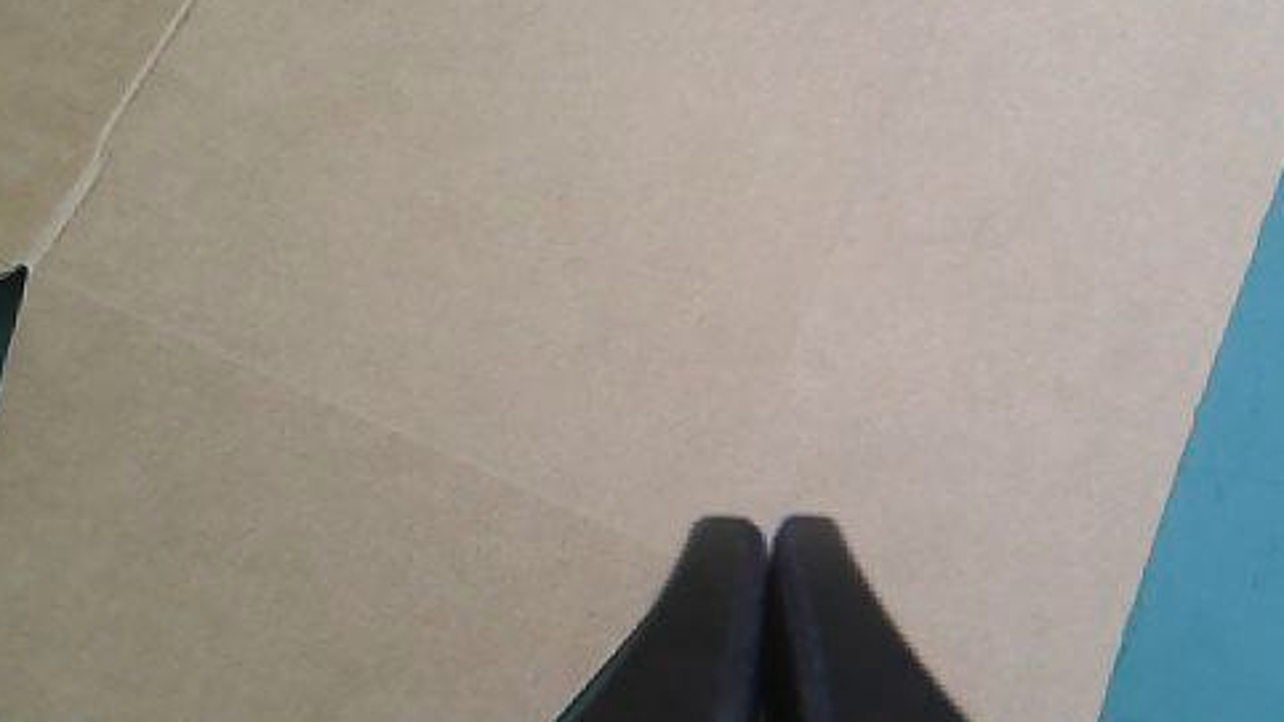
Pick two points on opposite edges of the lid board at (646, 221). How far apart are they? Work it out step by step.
Actual size ≈ 28.2 cm
Endpoints: (163, 56), (1192, 408)
Size in the image = √((1192 - 163)² + (408 - 56)²) = 1088 px
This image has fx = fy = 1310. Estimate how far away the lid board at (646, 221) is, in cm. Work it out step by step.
Depth = focal length · actual size / size in the image = 1310 · 28.2 / 1088 = 34.0 cm
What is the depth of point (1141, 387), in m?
0.336
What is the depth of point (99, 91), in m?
0.345
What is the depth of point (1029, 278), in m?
0.342
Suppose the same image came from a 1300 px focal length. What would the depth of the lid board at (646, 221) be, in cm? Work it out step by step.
Depth = focal length · actual size / size in the image = 1300 · 28.2 / 1088 = 33.7 cm
